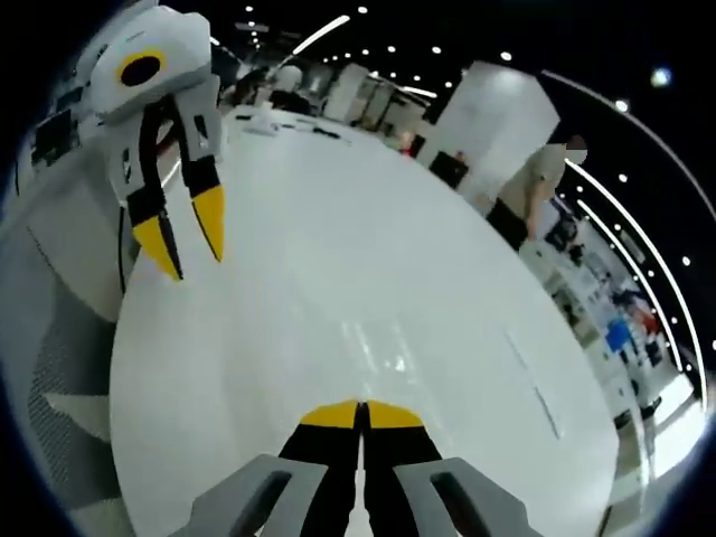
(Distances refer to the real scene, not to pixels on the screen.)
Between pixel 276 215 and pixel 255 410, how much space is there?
334 mm

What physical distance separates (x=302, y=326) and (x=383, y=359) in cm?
10.1

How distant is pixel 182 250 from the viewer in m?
0.255

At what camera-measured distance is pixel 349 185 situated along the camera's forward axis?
669mm

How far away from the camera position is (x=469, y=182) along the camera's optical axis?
6.932 ft

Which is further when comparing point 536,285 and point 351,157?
point 351,157

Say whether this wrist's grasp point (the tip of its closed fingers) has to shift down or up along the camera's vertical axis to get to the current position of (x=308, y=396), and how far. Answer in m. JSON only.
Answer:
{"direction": "down", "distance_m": 0.049}

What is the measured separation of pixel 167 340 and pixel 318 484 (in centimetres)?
22.0

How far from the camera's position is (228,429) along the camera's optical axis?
0.148 m

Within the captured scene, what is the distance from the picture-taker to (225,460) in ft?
0.417

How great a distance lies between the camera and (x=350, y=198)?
58.9 centimetres

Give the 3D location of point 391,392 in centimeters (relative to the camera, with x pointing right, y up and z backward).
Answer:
(3.6, -11.7, -23.9)

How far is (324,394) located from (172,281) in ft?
0.715

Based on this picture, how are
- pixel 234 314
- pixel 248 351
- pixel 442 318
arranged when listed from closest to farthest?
1. pixel 248 351
2. pixel 234 314
3. pixel 442 318

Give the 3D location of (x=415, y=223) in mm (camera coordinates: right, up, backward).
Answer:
(165, 178, -651)

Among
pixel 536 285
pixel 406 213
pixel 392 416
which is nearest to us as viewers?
pixel 392 416

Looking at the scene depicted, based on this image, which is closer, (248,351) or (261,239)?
(248,351)

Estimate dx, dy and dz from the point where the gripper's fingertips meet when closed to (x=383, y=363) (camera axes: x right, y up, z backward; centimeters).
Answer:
(1.8, -3.6, -13.7)

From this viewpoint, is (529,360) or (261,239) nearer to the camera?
(261,239)

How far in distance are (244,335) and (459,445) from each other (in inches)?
10.68

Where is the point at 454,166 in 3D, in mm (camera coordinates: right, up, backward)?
(1013, 1248, -2114)

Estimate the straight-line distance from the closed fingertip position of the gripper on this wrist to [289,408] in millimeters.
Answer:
109

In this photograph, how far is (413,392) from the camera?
9.82 inches

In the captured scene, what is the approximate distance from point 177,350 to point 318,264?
22.8cm

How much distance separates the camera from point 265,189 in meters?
0.458

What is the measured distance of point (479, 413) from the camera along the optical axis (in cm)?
25.5

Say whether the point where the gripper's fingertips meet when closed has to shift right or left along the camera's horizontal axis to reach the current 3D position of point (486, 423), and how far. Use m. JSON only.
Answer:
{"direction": "right", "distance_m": 0.161}
